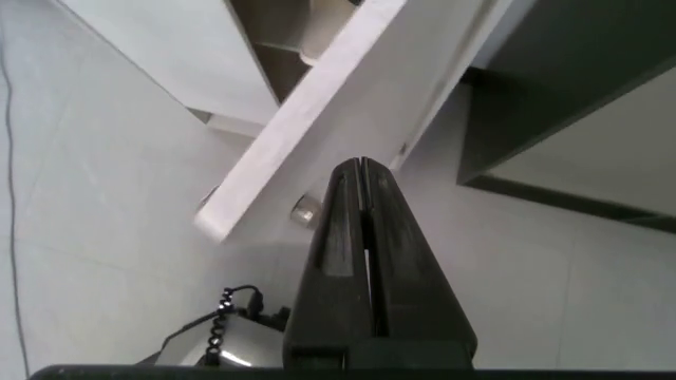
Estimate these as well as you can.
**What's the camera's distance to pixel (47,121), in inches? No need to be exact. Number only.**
40

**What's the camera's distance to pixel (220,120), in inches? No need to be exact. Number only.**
38

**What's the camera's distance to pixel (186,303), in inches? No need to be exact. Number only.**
36

